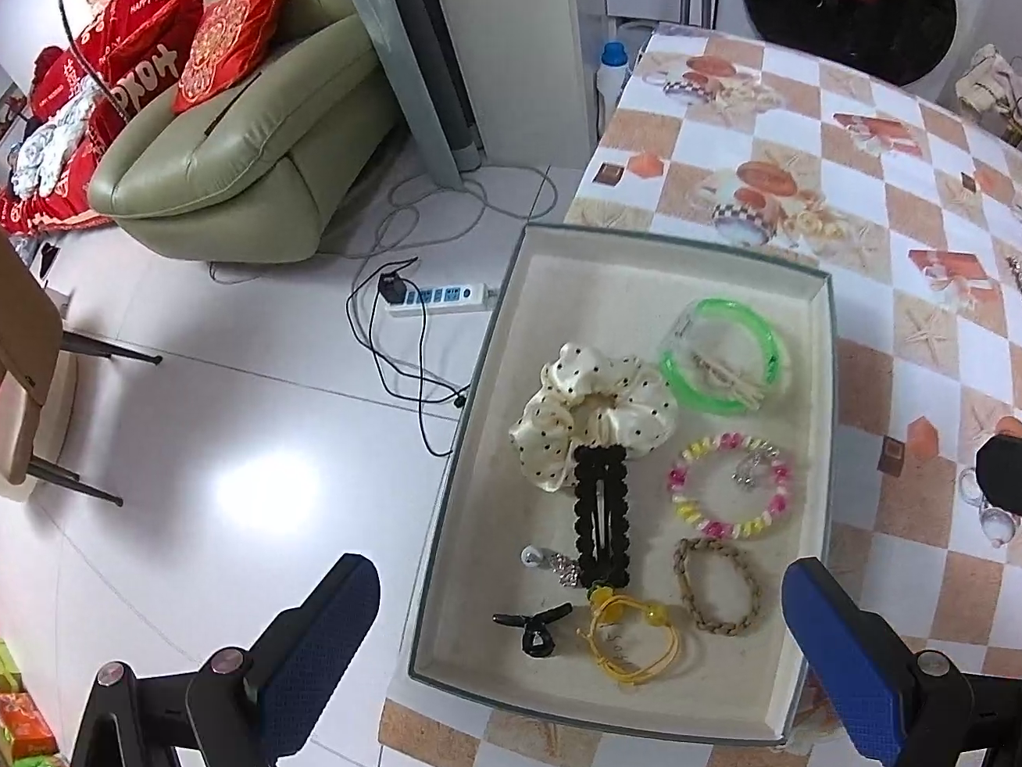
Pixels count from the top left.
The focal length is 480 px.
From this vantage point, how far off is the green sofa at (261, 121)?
54.6 centimeters
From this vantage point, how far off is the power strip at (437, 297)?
97.5 centimeters
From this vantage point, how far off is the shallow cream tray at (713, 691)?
24.2 centimeters
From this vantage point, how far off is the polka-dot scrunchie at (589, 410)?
27.6 centimeters
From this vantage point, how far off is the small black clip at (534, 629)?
24.3 centimeters
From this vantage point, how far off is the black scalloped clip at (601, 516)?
26.1 centimeters
